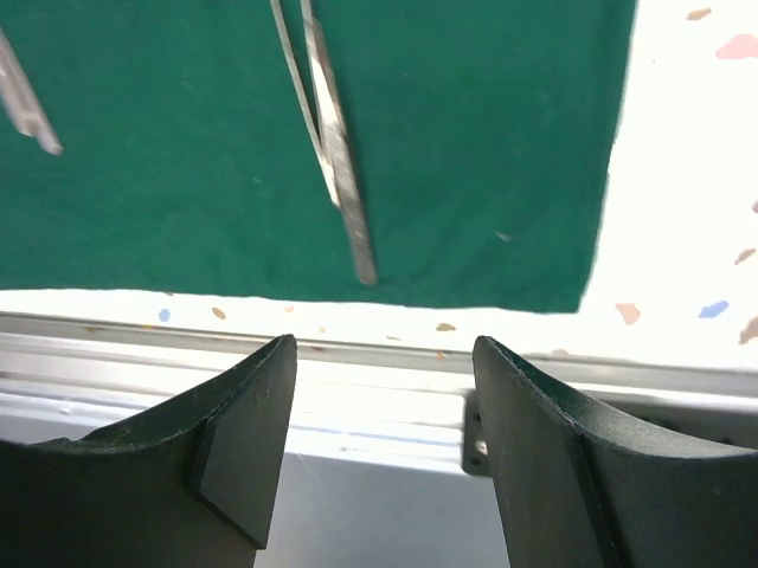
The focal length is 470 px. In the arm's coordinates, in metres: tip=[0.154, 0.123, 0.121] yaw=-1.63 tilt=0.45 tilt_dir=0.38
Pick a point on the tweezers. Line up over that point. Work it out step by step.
Tweezers: at (329, 139)
Spot straight below the gripper: (428, 234)
Gap right in the image ~ -0.050 m
Gap up in the image ~ 0.046 m
Image right, in the arm's axes = (cos(yaw), sin(yaw)) = (cos(-1.63), sin(-1.63)) = (-0.059, -0.998)
Image up, in the arm's axes = (-sin(yaw), cos(yaw)) = (0.998, -0.059)
Move = gap right * image right + gap up * image up = -0.050 * (-0.059, -0.998) + 0.046 * (0.998, -0.059) = (0.049, 0.047) m
Target = tip + move = (0.154, 0.123) + (0.049, 0.047) = (0.203, 0.170) m
Distance to move = sqrt(0.049**2 + 0.047**2) = 0.068 m
Lined up before moving (within 0.02 m)? 0.068 >= 0.02, so no
